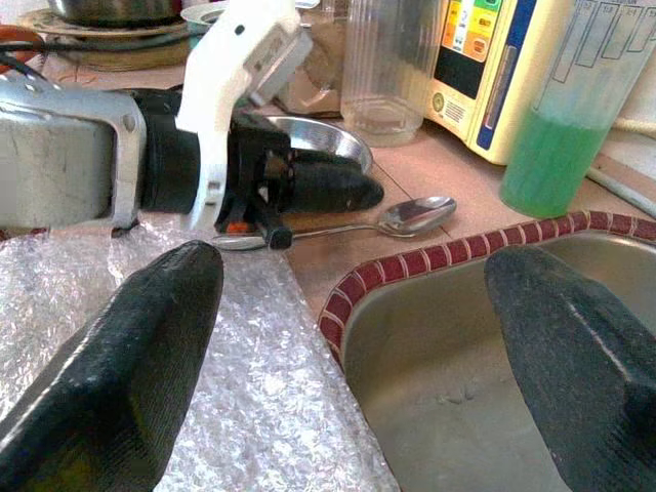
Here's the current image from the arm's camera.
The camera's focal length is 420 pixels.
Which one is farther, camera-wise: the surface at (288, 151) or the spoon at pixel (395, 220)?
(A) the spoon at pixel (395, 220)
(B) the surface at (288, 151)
A

